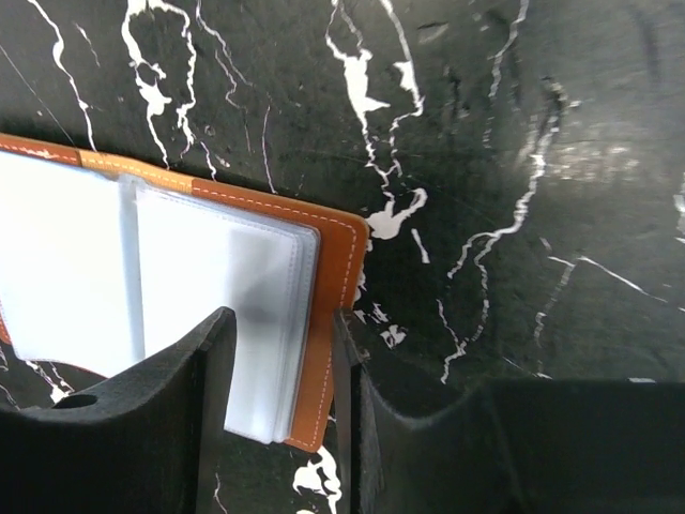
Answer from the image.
Operator: How far is it from the surface at (622, 89) over to the surface at (348, 410)?
Robot: 0.093 meters
Operator: What is the Euclidean distance between the surface at (223, 142) and the surface at (284, 51)?
Robot: 0.033 meters
Operator: Who is nearer to the camera, the surface at (137, 153) or the surface at (348, 410)?
Robot: the surface at (348, 410)
Operator: Of the surface at (204, 231) and the surface at (622, 89), which lies nearer to the camera?
Robot: the surface at (622, 89)
Operator: I'd like the distance from the camera to the surface at (223, 142).
Robot: 0.140 meters
Operator: What's the depth to the surface at (441, 160)?
Robot: 0.125 meters
